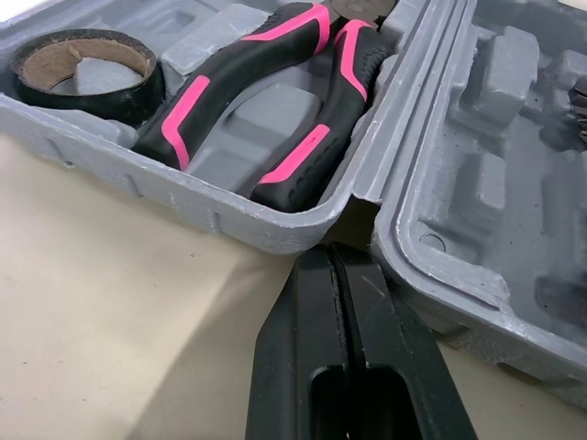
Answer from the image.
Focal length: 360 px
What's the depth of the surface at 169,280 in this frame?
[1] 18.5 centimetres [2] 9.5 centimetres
2
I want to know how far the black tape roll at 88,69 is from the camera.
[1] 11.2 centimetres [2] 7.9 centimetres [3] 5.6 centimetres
1
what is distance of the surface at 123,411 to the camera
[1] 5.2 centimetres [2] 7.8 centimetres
2
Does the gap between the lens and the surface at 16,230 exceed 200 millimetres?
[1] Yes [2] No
2
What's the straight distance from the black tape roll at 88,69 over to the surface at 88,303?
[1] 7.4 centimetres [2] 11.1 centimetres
1
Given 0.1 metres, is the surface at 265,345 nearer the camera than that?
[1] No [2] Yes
2
